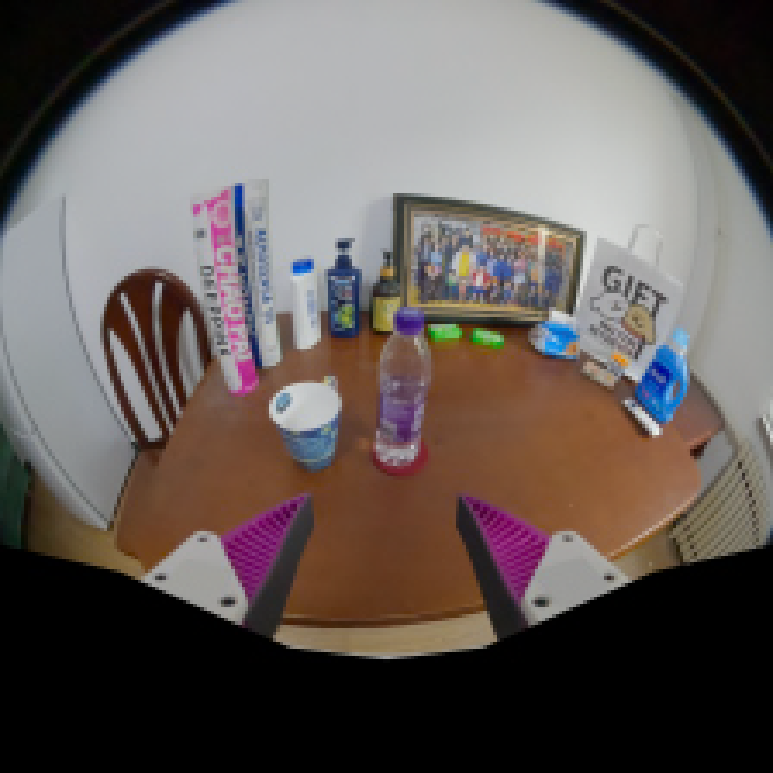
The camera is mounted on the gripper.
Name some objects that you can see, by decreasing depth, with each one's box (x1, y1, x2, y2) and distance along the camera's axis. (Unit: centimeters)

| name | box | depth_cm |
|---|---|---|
| framed group photo | [393, 193, 583, 324] | 74.2 |
| bright green object | [428, 324, 462, 342] | 73.8 |
| bright green object | [473, 328, 504, 349] | 73.7 |
| blue white tissue pack | [528, 311, 580, 359] | 70.2 |
| dark blue pump bottle | [328, 238, 362, 338] | 63.1 |
| brown wooden chair | [100, 269, 211, 452] | 61.7 |
| blue white mug | [269, 380, 342, 473] | 42.4 |
| clear plastic bottle | [376, 307, 431, 469] | 32.1 |

